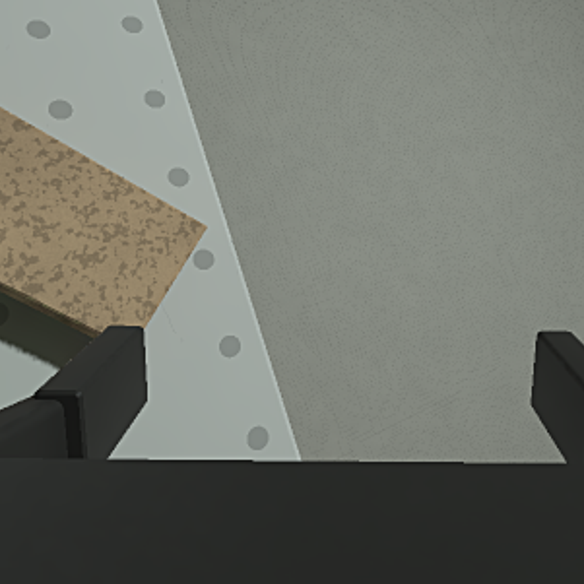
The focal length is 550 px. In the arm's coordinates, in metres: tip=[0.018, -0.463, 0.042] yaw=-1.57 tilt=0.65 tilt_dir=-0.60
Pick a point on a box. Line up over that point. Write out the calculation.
Box: at (16, 206)
Going straight down, the gripper lands at: (231, 382)
Error right in the picture ≈ -0.080 m
Error up in the picture ≈ 0.052 m
Picture right, in the arm's axes = (cos(yaw), sin(yaw)) = (cos(-1.57), sin(-1.57)) = (0.001, -1.000)
Picture up, in the arm's axes = (-sin(yaw), cos(yaw)) = (1.000, 0.001)
Move = error right · picture right + error up · picture up = -0.080 · (0.001, -1.000) + 0.052 · (1.000, 0.001) = (0.052, 0.080) m
New position = tip + move = (0.018, -0.463) + (0.052, 0.080) = (0.070, -0.383) m
Distance to move = √(0.052² + 0.080²) = 0.095 m
Lined up before moving (within 0.02 m)? 0.095 ≥ 0.02, so no
